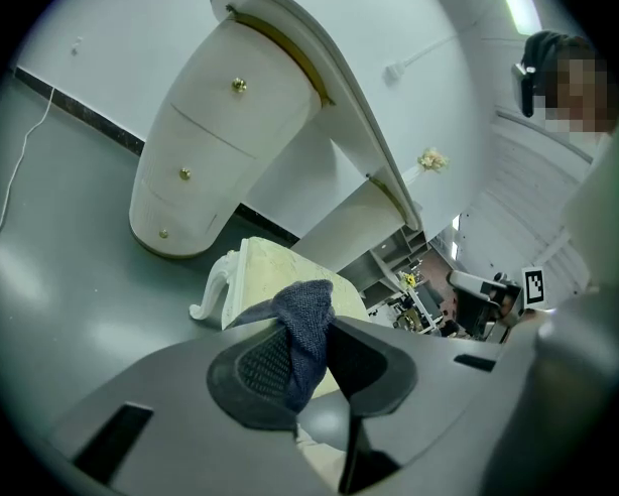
Where in the image do you see the cloth, and how far from the camera (in centimetres)?
(307, 326), 9 cm
Looking at this photo, would you say the point at (328, 139) is nearer to the camera than the point at (353, 360)? Reply YES or NO.
NO
Tell me how much more distant the point at (252, 197) is than the point at (267, 377). Use centimetres.
83 cm
